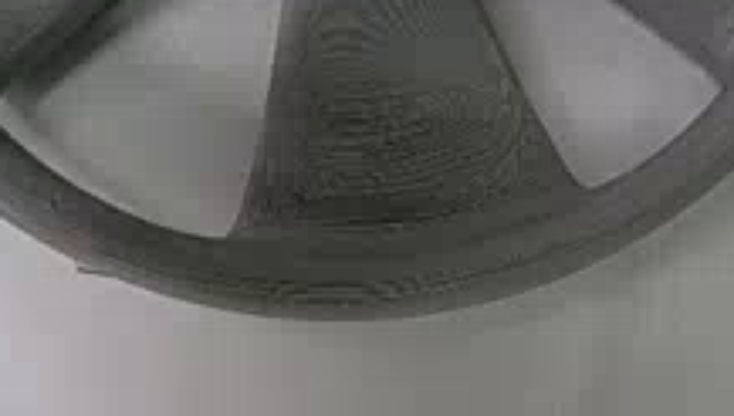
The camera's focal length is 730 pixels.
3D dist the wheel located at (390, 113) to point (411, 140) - 0.9 cm
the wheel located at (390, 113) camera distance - 19.9 cm
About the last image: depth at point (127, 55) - 22.6 cm
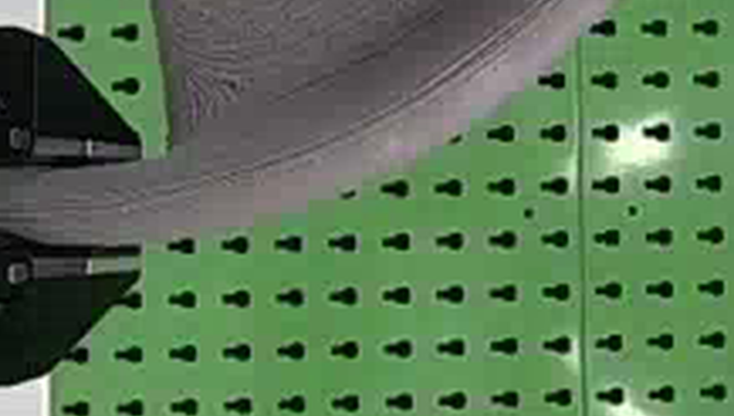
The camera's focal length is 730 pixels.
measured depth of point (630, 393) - 67.2 cm
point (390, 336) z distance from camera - 68.6 cm
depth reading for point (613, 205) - 67.6 cm
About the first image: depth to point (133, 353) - 22.3 cm
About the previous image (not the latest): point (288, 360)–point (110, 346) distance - 5.3 cm
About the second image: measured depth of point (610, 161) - 67.6 cm
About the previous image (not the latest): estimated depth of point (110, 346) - 22.3 cm
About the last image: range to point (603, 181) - 68.9 cm
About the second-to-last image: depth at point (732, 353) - 21.0 cm
